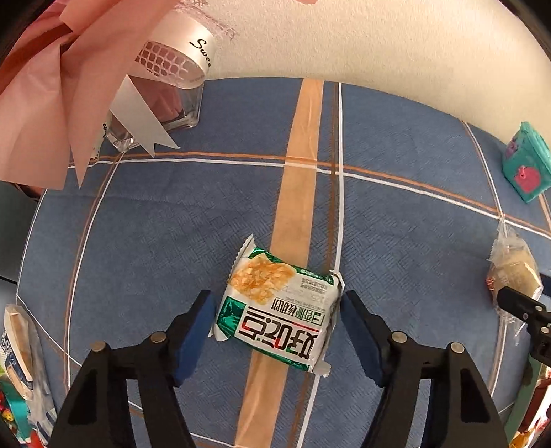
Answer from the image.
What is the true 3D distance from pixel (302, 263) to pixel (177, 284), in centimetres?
Roughly 8.9 cm

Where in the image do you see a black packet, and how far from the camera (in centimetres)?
No black packet in view

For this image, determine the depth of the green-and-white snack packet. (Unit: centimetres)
Roughly 10.9 cm

